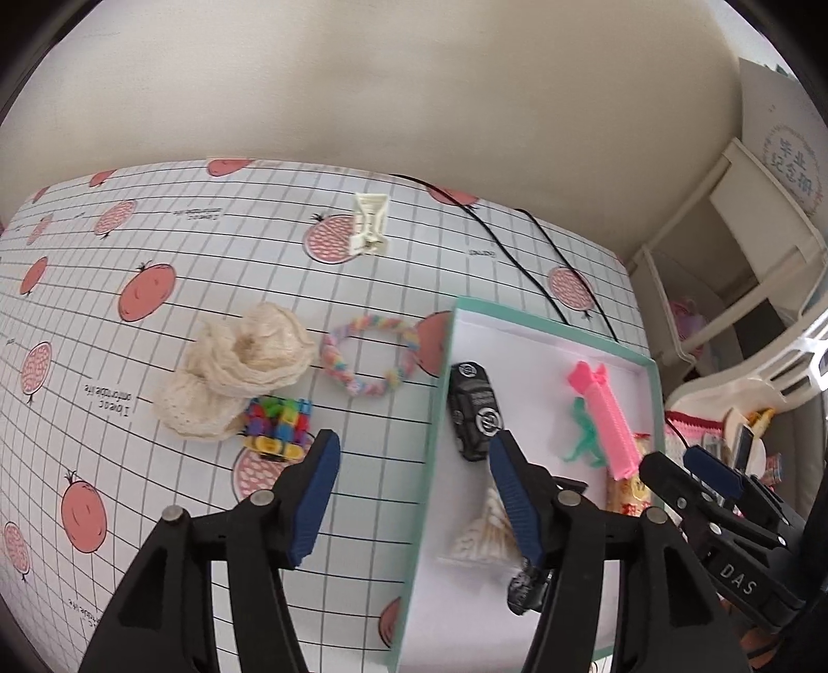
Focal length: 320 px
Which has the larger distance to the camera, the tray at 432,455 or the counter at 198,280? That's the counter.
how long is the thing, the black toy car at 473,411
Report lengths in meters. Roughly 0.070 meters.
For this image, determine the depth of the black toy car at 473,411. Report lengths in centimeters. Looks like 20.5 centimeters.
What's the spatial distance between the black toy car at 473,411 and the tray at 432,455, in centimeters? I'd say 4.0 centimeters.
